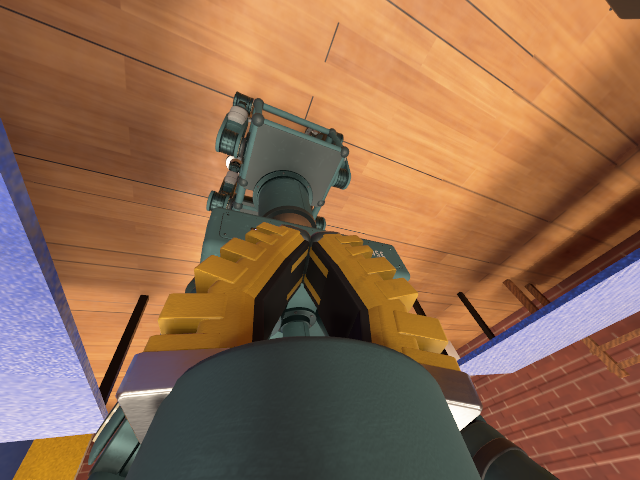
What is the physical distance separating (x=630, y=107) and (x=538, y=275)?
1731 millimetres

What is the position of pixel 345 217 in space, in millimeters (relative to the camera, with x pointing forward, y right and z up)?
(1546, 165, 146)

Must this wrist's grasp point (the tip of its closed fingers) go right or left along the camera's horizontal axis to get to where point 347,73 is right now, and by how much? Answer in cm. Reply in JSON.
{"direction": "right", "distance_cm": 12.4}

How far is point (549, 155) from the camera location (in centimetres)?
150.8

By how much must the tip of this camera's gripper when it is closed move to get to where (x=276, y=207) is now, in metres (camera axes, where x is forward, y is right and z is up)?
(0.498, -0.105, 0.096)

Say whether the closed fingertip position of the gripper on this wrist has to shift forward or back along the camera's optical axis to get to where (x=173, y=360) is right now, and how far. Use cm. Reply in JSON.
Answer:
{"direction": "back", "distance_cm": 6.7}

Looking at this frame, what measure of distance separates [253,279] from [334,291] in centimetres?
3.3

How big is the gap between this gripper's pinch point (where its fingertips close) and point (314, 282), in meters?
0.010

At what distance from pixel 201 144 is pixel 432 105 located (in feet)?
3.689

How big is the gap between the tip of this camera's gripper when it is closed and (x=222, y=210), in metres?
0.315

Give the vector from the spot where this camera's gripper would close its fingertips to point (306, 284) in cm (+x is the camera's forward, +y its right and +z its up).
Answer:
(0.3, 0.0, -1.0)

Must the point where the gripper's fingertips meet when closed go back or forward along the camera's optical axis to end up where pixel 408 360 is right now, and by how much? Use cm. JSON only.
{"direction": "back", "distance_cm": 7.0}

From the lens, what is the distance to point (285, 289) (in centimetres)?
9.9

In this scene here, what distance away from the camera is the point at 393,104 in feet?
3.730

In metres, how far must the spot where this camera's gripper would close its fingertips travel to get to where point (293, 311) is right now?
0.363

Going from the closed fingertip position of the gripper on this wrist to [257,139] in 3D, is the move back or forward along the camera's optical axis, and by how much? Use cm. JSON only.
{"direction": "forward", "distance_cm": 54.2}

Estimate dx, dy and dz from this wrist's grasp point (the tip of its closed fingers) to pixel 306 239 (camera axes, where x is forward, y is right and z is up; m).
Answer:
(-0.008, 0.001, 0.013)

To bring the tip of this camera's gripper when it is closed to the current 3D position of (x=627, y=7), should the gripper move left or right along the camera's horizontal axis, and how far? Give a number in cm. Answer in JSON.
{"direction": "right", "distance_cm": 14.8}

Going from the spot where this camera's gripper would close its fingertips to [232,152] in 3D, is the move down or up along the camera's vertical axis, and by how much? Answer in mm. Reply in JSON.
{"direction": "up", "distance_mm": 280}

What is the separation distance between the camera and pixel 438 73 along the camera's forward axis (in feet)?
3.553
